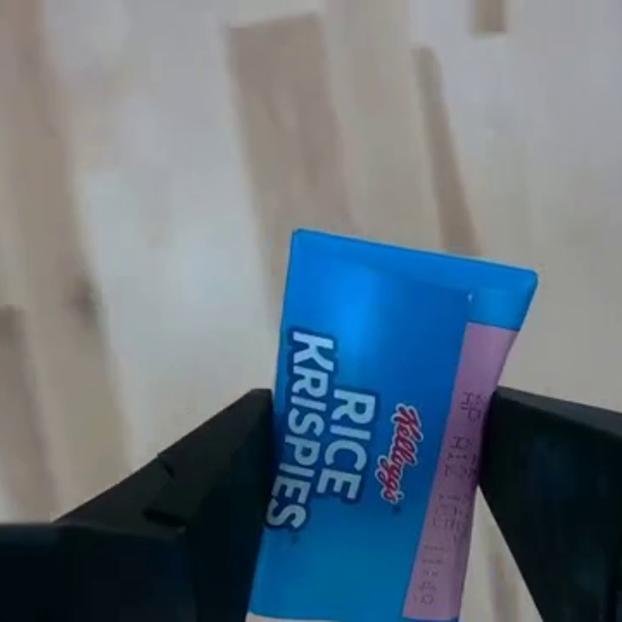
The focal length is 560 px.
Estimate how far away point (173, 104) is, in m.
0.277
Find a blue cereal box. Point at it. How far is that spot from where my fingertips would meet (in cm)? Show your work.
Where the fingertips would meet: pixel (369, 414), depth ≈ 11.0 cm
Blue cereal box: pixel (403, 318), depth ≈ 9.2 cm
Ahead = object depth − fingertip depth = 9.2 − 11.0 = -1.8 cm
Right of the fingertips ≈ 0.4 cm
Down from the fingertips ≈ -1.9 cm
Straight-line distance = √(ahead² + right² + down²) = √((-1.8)² + 0.4² + (-1.9)²) = 2.6 cm
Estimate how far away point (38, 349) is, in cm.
29.1
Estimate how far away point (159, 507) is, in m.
0.061
